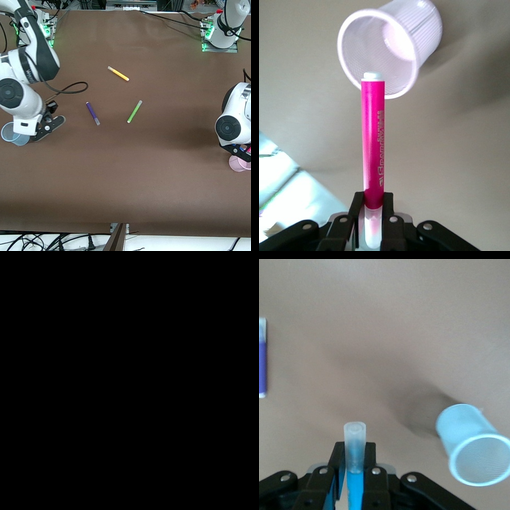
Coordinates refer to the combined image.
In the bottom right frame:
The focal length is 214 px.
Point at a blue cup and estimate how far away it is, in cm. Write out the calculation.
Pixel: (471, 438)
Edge pixels: (450, 470), (492, 425)
Size in pixels = √((492 − 450)² + (470 − 425)²) = 62 px
True size ≈ 8.9 cm
Distance = focal length × true size / size in pixels = 214 × 8.9 / 62 = 30.7 cm
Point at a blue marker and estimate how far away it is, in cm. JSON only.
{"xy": [354, 446], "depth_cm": 14.4}
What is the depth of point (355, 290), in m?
0.315
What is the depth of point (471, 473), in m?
0.328
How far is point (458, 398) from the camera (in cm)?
36.6
